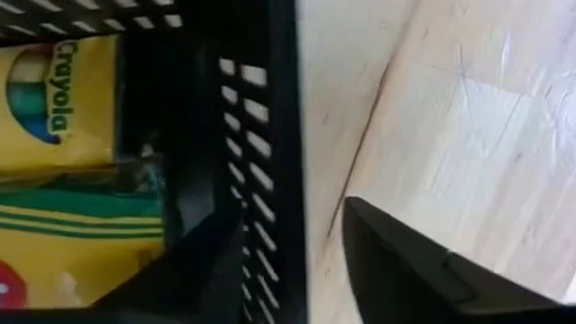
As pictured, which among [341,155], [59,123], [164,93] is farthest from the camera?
[341,155]

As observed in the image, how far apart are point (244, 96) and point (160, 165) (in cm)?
2.7

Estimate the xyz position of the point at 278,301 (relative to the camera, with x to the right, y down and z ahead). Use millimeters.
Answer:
(-2, 31, 97)

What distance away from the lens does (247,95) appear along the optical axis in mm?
97

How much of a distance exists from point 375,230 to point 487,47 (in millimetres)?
91

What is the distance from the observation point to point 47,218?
0.310 ft

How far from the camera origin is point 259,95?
0.286 ft

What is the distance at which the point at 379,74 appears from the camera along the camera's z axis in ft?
0.464

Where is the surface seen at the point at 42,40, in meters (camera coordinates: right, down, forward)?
(-0.063, -0.031, 0.105)

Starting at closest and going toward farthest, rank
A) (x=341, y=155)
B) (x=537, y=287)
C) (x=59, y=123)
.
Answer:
(x=59, y=123), (x=341, y=155), (x=537, y=287)

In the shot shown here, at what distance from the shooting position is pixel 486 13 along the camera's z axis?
14.1 centimetres

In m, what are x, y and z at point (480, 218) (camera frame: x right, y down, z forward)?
(0.072, 0.021, 0.164)

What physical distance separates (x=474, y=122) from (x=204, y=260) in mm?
116

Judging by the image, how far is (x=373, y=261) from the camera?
8.7 cm

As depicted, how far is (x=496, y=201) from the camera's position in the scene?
0.162 meters

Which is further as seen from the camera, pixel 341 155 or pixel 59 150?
pixel 341 155

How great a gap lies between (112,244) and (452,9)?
12.2 cm

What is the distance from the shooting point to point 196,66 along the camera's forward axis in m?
0.126

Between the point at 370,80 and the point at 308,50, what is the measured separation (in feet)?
0.075

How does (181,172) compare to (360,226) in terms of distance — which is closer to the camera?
(360,226)

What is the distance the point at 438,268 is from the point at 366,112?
0.264ft

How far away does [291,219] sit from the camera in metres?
0.087
